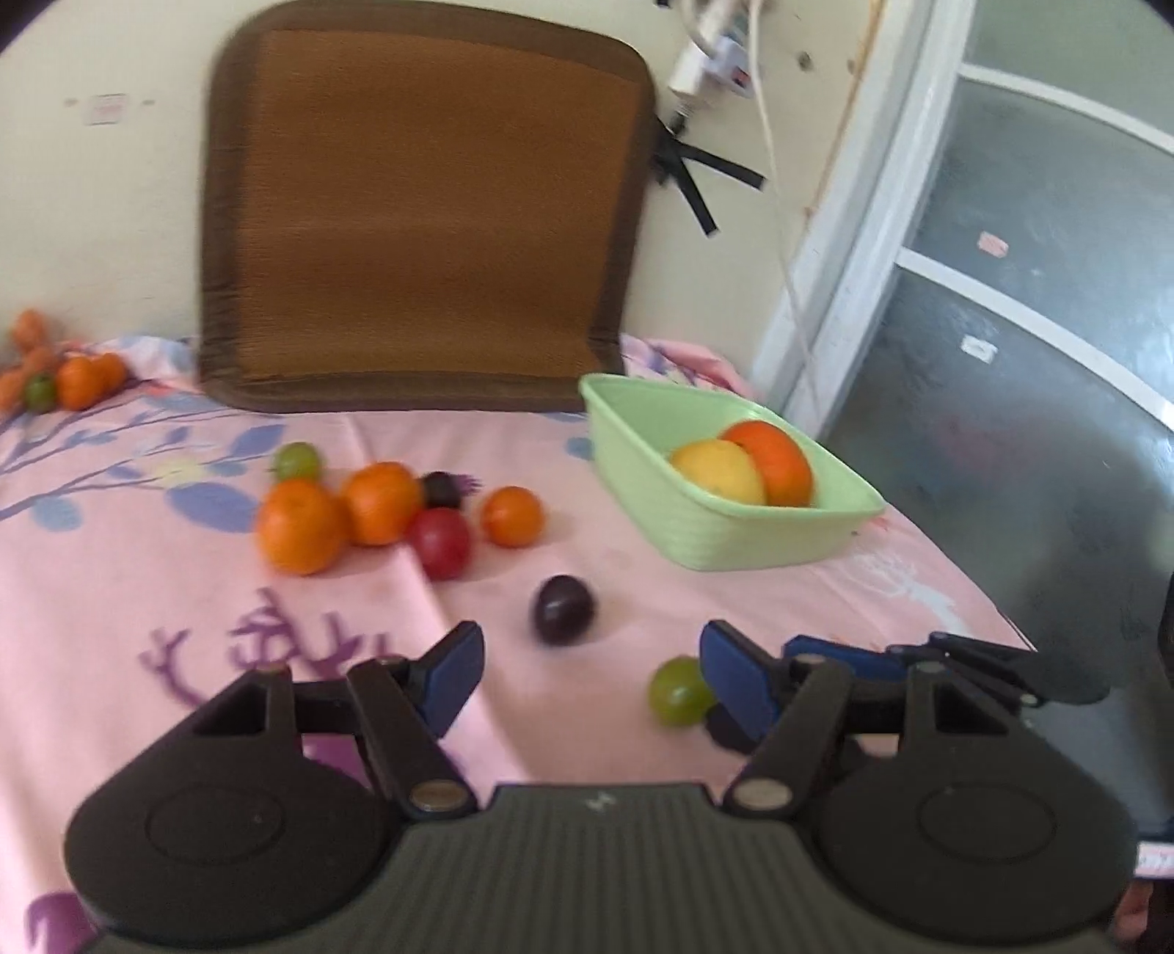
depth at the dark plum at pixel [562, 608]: 0.205 m.
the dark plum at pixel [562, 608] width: 0.025 m.
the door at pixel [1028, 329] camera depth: 0.398 m.
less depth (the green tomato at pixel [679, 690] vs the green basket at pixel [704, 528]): The green tomato.
